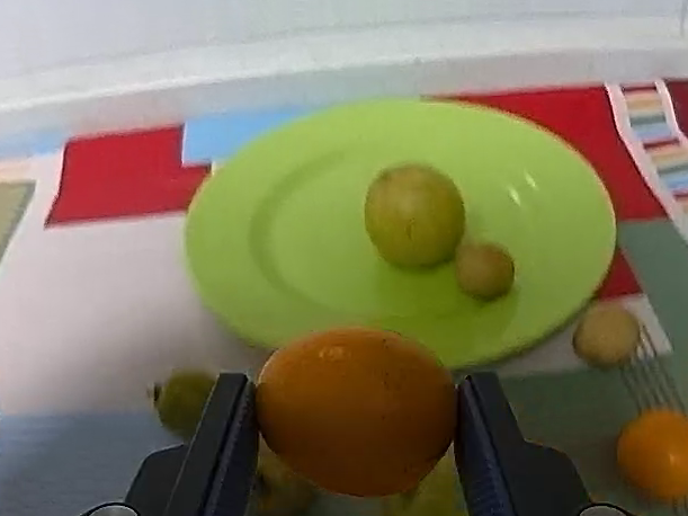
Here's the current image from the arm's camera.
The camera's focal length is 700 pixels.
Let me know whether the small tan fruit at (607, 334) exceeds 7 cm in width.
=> No
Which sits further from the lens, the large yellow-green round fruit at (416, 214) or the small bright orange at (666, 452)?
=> large yellow-green round fruit
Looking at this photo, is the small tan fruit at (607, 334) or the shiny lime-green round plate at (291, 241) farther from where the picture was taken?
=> shiny lime-green round plate
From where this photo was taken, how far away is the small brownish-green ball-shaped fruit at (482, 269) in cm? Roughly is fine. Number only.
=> 31
